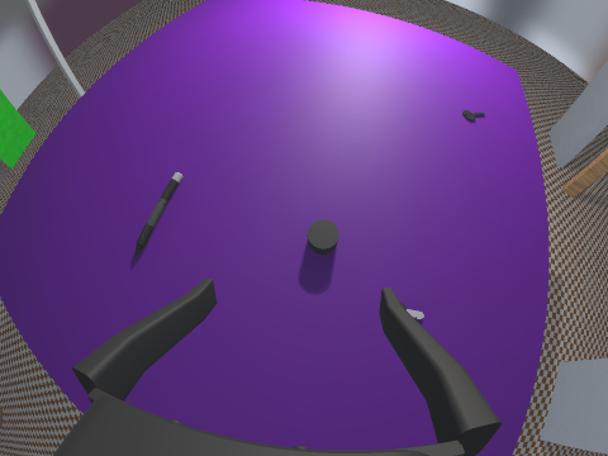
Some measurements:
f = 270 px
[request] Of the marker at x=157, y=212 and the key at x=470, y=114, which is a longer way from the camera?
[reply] the key
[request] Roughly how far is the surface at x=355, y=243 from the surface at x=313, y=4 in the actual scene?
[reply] around 67.2 centimetres
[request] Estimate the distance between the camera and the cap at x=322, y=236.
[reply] around 25.5 centimetres
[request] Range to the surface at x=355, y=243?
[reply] around 27.1 centimetres
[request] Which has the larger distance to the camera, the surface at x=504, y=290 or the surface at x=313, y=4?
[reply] the surface at x=313, y=4
